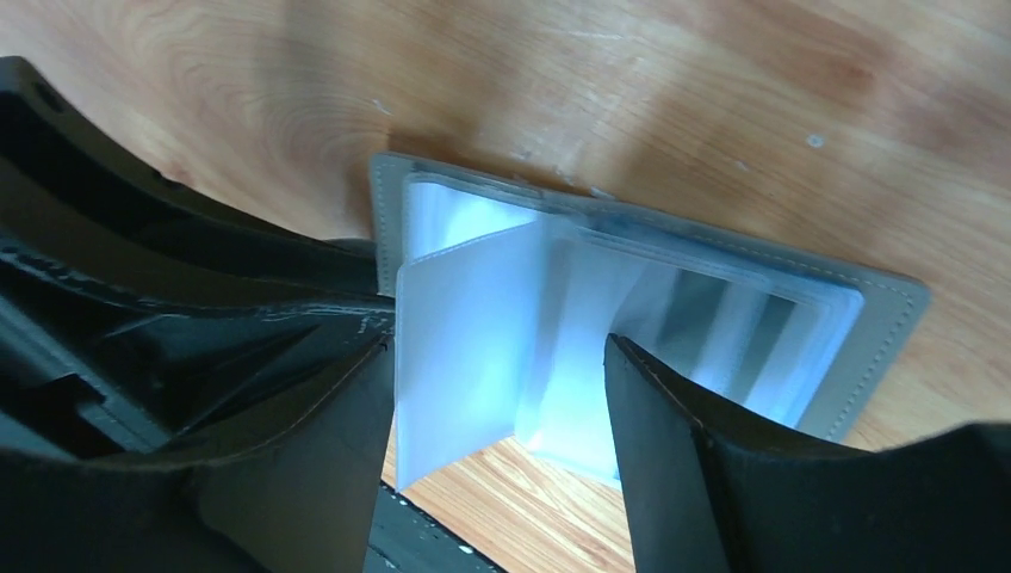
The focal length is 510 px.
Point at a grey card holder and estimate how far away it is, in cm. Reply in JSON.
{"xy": [545, 269], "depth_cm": 15.9}
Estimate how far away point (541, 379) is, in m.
0.178
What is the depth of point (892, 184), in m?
0.117
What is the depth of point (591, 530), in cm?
22.4
